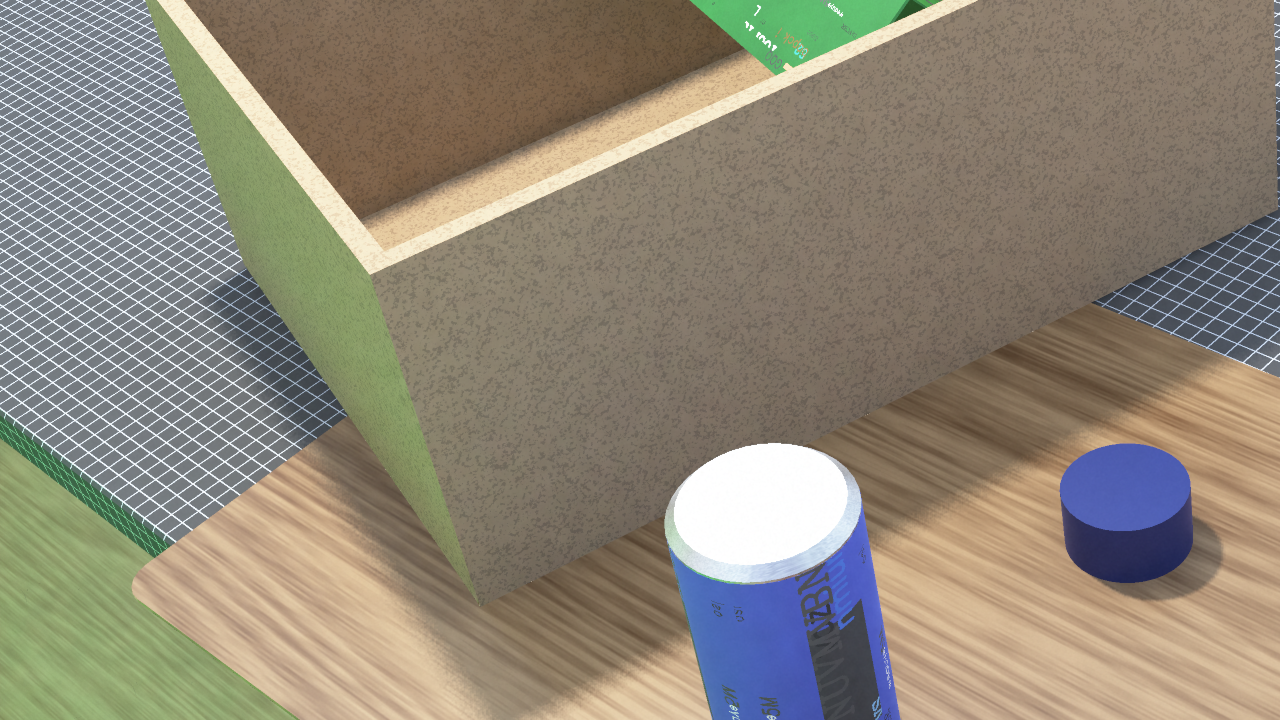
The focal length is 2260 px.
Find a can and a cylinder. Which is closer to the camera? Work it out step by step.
Can: pixel (780, 588), depth ≈ 72.6 cm
Cylinder: pixel (1127, 512), depth ≈ 84.5 cm
Depths: 72.6 < 84.5
Closer: can
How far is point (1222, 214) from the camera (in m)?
0.996
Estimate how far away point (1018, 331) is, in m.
0.974
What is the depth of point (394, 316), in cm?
82.1
